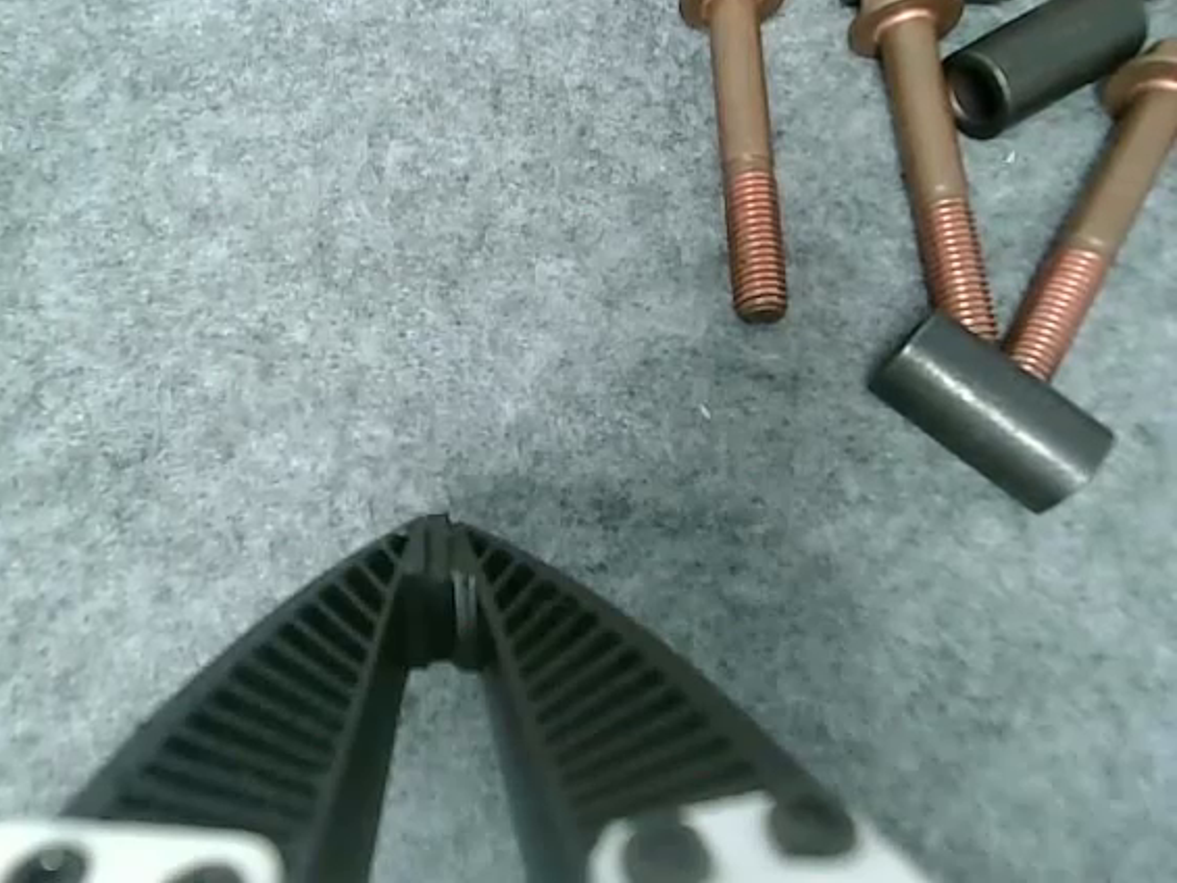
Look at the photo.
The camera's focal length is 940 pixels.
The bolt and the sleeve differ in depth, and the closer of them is the sleeve.
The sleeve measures 1.7 cm across.
